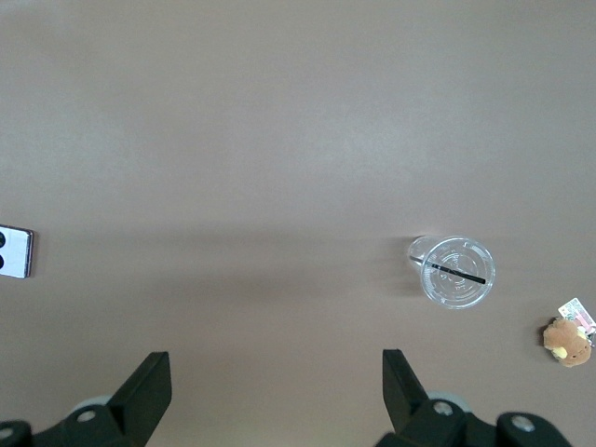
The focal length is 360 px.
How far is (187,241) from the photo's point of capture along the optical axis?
62.9 centimetres

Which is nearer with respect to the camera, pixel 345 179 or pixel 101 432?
pixel 101 432

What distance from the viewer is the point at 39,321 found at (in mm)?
658

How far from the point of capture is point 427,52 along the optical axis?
576 millimetres

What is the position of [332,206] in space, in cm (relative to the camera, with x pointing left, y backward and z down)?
(-5.5, -61.2, -3.2)

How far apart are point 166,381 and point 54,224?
622 mm

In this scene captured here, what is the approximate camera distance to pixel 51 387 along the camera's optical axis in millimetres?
673

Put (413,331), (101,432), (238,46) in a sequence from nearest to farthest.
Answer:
(101,432)
(238,46)
(413,331)

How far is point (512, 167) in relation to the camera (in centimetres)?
59.2

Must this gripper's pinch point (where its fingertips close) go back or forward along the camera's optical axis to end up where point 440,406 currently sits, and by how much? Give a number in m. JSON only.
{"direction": "back", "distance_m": 0.059}

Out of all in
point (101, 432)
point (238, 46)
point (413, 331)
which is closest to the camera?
point (101, 432)

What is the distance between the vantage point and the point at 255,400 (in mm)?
660

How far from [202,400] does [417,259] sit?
0.469 meters

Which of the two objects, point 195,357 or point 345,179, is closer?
point 345,179

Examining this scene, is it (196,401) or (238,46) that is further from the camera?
(196,401)

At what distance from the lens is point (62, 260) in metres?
0.641

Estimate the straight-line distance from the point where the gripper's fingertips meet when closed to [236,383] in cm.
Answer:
55.5

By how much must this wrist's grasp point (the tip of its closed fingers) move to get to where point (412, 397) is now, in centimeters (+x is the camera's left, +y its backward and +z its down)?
(-4.7, 4.9, -0.5)

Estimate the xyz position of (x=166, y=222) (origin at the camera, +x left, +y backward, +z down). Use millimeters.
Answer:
(233, -626, -5)

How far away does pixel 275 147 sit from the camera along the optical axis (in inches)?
23.78

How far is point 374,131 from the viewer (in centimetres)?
59.4

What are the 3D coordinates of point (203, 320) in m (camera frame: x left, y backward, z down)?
(0.174, -0.645, 0.172)

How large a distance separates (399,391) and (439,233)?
0.529 meters

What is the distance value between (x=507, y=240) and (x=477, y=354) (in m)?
0.207

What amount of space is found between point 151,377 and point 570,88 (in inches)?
28.04

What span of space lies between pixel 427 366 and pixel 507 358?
13.9 centimetres

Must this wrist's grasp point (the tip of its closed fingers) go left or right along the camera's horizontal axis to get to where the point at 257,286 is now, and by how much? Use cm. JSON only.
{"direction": "left", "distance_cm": 6.4}
